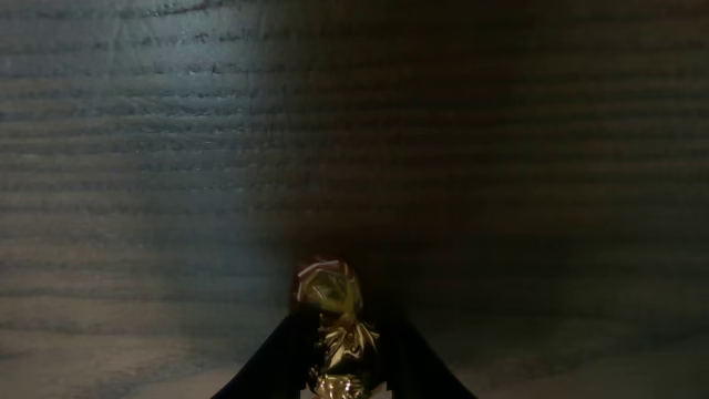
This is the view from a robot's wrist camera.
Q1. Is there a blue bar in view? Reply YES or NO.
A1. NO

